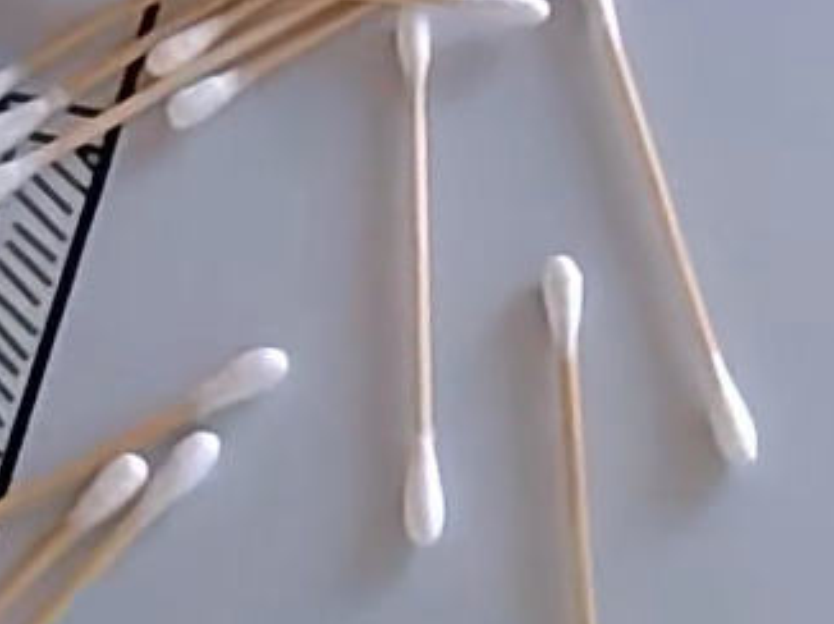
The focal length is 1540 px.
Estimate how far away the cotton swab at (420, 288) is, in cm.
20.2
